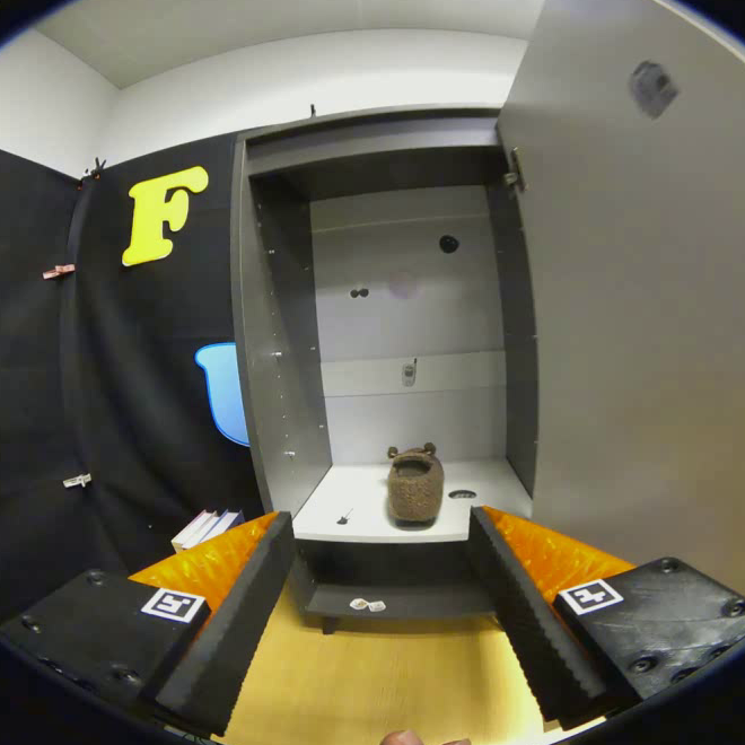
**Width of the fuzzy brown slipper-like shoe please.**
2.7 inches

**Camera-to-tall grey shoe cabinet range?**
18.6 inches

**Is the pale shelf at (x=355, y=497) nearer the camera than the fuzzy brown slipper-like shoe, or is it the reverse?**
the fuzzy brown slipper-like shoe

